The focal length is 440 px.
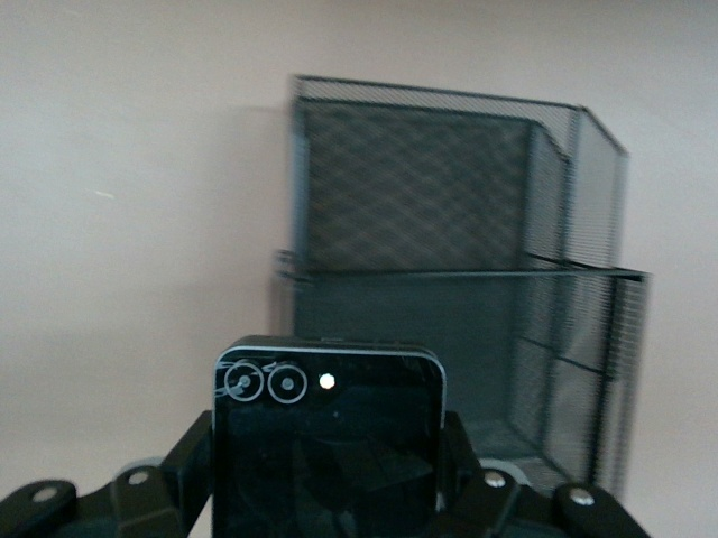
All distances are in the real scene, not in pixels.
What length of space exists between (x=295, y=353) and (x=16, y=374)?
352 mm

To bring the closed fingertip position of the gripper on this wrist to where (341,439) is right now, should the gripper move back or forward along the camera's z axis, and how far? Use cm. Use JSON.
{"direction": "back", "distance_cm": 2.4}

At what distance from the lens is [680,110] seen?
0.470 metres

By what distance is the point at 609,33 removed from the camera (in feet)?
1.437

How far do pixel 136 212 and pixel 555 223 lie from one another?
372mm

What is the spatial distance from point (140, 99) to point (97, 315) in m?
0.185

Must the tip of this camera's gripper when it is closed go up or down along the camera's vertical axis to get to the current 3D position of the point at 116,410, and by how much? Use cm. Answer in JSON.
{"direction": "down", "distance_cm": 6.4}

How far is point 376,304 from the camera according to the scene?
41.6 centimetres

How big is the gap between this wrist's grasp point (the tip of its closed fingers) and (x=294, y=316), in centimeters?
12.0

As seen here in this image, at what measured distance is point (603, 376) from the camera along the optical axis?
33.7 centimetres

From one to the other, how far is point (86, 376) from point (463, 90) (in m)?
0.428

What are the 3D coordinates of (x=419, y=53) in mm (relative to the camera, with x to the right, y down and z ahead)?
(53, -200, 397)

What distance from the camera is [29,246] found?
348 millimetres

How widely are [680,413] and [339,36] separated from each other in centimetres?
58.5

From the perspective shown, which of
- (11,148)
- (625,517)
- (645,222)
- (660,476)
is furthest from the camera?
(660,476)

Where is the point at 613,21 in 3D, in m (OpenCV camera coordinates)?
(0.255, -0.253, 0.437)

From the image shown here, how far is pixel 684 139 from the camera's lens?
477mm

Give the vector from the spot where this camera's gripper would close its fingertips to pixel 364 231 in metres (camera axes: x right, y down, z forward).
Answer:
(0.013, -0.097, 0.243)

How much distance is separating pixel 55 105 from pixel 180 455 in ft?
1.118

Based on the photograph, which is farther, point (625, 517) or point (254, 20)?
point (254, 20)

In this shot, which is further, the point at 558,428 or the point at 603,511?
the point at 558,428

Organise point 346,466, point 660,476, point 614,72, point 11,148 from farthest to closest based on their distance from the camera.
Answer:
point 660,476 > point 614,72 > point 11,148 > point 346,466

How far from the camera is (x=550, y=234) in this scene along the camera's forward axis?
41.1 cm

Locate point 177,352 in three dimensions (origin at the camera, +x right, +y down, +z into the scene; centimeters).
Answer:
(-16.5, 7.3, 38.7)

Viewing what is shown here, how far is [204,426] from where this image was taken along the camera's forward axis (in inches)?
5.48

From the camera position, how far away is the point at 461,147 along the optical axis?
417 mm
